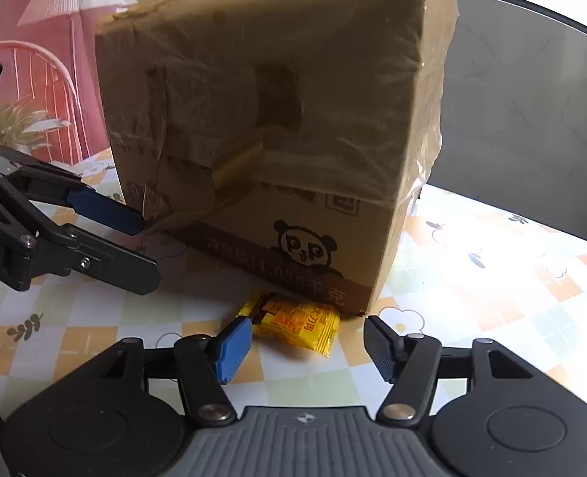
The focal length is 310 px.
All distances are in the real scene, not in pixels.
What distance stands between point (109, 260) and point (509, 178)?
61.97 inches

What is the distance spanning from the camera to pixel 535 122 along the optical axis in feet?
3.298

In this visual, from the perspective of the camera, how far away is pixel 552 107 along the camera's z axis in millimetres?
925

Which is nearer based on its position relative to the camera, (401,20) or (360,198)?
(401,20)

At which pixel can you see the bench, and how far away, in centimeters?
[518,304], 22.3 centimeters

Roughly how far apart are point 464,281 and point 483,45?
1.271m

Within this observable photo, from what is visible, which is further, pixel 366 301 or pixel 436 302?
pixel 436 302

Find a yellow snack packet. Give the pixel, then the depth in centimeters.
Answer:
[295,325], 20.4 centimeters

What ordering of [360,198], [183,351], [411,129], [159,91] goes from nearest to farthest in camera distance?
[183,351] → [411,129] → [360,198] → [159,91]

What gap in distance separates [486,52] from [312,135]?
1343mm

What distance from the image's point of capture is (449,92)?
114.2cm

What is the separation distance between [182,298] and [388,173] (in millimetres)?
183

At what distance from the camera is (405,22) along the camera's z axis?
4.11 inches

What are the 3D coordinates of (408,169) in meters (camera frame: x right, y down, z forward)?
(0.059, -0.036, 0.152)

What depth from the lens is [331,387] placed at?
0.180 m

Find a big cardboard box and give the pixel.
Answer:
(274, 136)

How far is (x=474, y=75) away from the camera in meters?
1.046

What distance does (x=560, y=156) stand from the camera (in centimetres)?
101.2

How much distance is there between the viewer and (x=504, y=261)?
0.271 metres

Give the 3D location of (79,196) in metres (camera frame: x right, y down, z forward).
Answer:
(-0.153, -0.031, 0.185)
